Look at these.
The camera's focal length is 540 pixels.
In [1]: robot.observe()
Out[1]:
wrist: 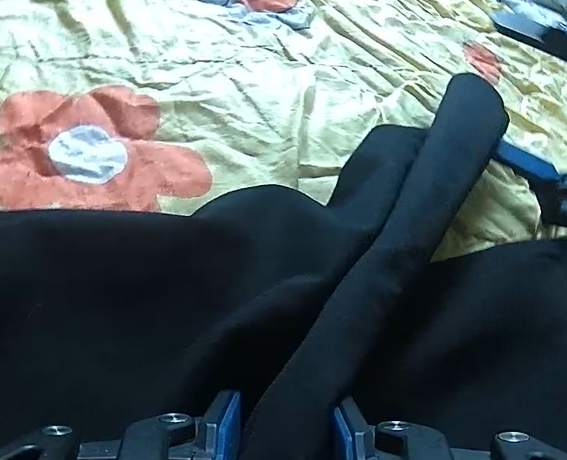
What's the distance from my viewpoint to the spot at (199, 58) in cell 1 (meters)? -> approximately 0.302 meters
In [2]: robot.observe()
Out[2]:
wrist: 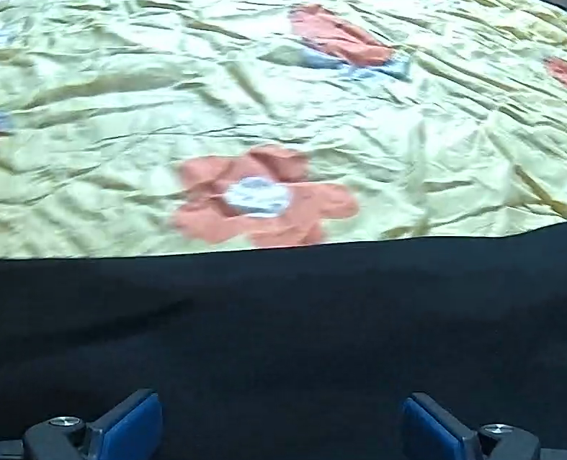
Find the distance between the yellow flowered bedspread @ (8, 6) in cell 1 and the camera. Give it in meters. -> approximately 0.274 meters
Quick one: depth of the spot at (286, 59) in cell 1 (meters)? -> approximately 0.342 meters
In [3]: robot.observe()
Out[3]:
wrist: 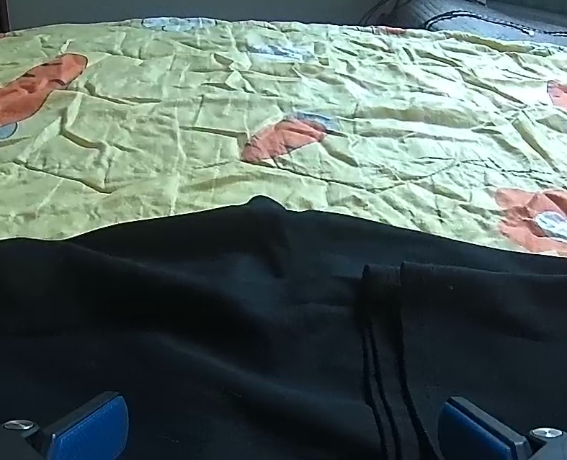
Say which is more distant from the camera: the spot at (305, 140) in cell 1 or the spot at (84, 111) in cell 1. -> the spot at (305, 140) in cell 1
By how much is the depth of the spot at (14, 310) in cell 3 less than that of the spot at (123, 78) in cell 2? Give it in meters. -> 0.178 meters
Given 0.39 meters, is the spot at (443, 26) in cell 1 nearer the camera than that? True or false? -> false
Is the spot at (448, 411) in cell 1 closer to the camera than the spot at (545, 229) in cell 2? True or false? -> true
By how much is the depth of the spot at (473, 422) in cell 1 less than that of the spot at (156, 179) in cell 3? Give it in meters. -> 0.159 meters
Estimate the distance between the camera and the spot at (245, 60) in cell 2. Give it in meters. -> approximately 0.440 meters
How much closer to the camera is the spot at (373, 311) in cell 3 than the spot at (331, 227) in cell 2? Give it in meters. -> 0.039 meters
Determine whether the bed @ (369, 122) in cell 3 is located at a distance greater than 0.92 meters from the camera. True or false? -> false
